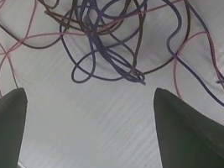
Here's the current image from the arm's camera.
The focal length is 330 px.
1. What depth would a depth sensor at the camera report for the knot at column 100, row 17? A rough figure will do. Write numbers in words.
twenty-four centimetres
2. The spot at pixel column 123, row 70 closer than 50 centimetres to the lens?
yep
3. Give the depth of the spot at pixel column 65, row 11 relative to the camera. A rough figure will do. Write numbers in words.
twenty-five centimetres
